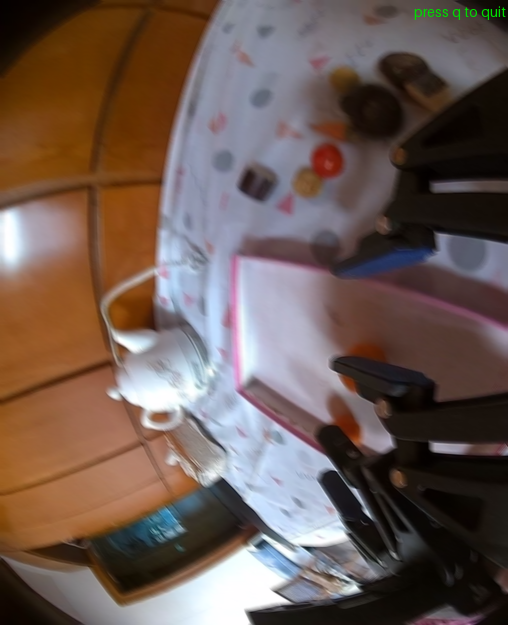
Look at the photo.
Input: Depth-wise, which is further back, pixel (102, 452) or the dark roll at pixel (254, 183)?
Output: pixel (102, 452)
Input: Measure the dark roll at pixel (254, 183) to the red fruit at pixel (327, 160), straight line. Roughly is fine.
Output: around 8 cm
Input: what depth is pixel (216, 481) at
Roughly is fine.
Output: around 74 cm
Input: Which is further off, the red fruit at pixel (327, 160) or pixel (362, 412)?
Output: pixel (362, 412)
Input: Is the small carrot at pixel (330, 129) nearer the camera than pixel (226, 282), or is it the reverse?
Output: the small carrot at pixel (330, 129)
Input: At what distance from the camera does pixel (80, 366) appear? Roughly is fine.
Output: around 39 cm
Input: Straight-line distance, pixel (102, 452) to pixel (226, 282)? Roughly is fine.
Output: around 70 cm
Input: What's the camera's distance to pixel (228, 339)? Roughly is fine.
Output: around 34 cm
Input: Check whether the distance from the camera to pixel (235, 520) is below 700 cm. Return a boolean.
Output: true
